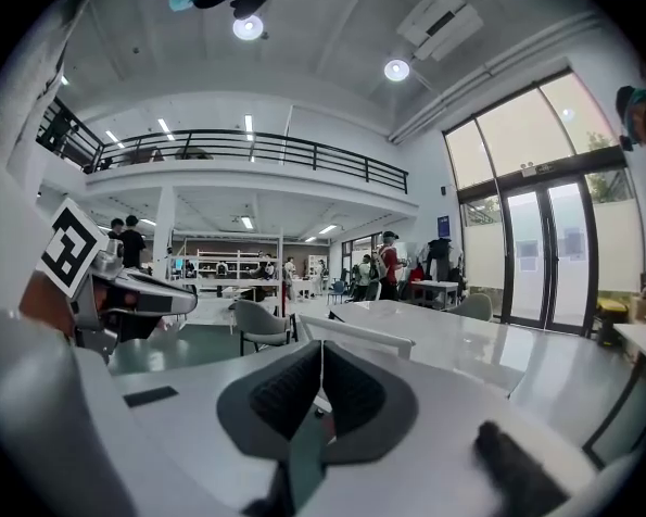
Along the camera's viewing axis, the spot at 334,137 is 3.46 metres out.
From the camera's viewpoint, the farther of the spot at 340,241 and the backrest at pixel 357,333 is the spot at 340,241.
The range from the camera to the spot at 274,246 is 5.81 metres.
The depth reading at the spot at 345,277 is 5.51 metres.
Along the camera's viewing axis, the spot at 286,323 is 1.21 metres out.
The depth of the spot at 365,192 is 3.31 metres.
